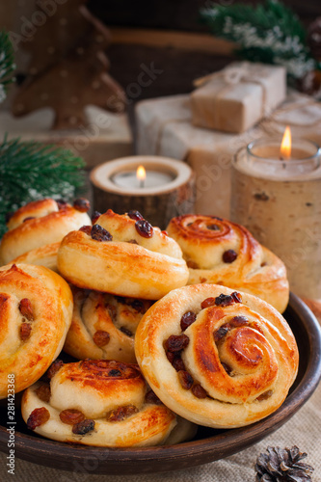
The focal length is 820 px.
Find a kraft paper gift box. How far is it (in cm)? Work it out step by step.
Pixel: (191, 148)
Endpoints: (144, 100), (229, 202)
Apparent span = √((229 - 144)² + (202 - 100)²) = 133 px
True span ≈ 12.1 cm
Distance from the camera = focal length · true span / apparent span = 820 · 12.1 / 133 = 74.6 cm
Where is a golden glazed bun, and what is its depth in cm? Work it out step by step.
Pixel: (100, 408)
Endpoints: (23, 394), (193, 427)
Apparent span = √((193 - 23)² + (427 - 394)²) = 173 px
True span ≈ 9.2 cm
Distance from the camera = focal length · true span / apparent span = 820 · 9.2 / 173 = 43.6 cm
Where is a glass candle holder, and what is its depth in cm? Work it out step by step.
Pixel: (279, 165)
Endpoints: (244, 159), (319, 158)
Apparent span = √((319 - 244)² + (159 - 158)²) = 75 px
True span ≈ 5.3 cm
Distance from the camera = focal length · true span / apparent span = 820 · 5.3 / 75 = 57.9 cm
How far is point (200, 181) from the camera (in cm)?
73.2
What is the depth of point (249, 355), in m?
0.435
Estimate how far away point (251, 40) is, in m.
0.839
